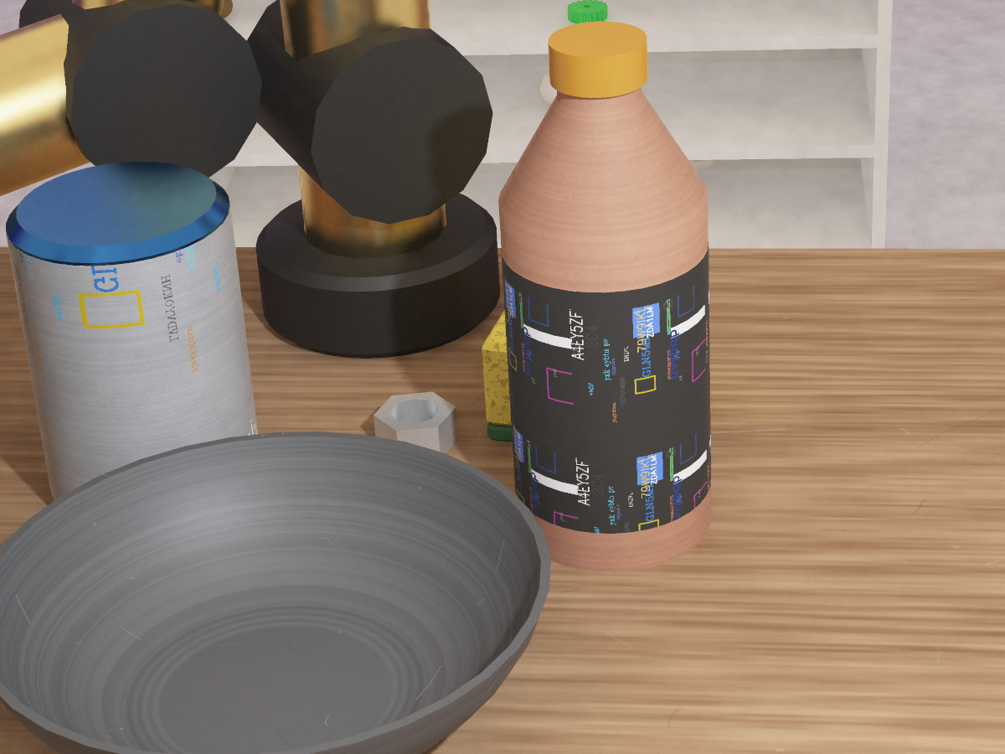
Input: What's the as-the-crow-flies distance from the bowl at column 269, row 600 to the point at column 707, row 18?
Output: Roughly 200.8 cm.
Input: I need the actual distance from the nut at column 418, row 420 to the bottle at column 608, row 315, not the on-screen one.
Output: Roughly 14.8 cm.
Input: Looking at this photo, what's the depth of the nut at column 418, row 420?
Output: Roughly 84.3 cm.
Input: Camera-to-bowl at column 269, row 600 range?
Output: Roughly 74.5 cm.
